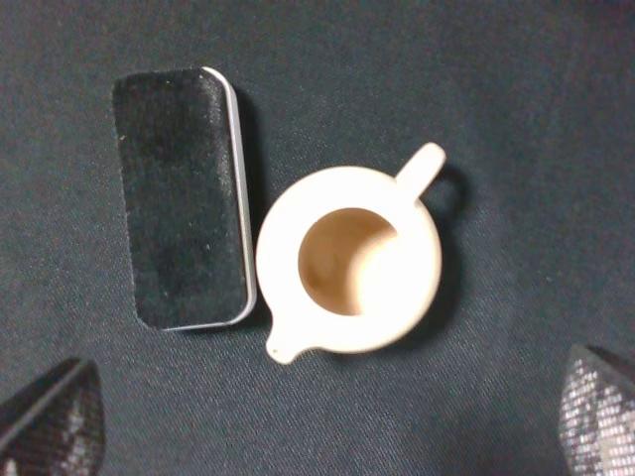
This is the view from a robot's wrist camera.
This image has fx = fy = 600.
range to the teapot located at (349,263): 0.314 m
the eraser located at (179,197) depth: 0.294 m
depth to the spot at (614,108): 0.322 m
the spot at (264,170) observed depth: 0.322 m
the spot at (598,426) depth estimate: 0.101 m
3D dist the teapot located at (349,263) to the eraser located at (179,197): 0.093 m
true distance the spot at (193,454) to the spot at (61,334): 0.096 m
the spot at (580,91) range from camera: 0.322 m
